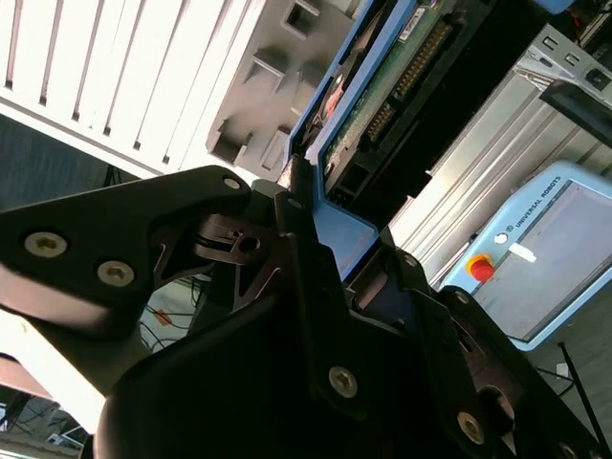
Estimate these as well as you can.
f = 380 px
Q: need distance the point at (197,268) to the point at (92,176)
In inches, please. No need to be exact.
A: 60 inches
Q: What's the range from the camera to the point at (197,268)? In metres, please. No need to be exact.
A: 0.10 metres
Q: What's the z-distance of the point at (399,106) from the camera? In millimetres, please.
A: 120 millimetres
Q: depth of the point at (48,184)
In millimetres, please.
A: 1438 millimetres
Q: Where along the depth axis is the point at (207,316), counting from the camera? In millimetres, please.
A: 1315 millimetres
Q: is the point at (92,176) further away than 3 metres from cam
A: no
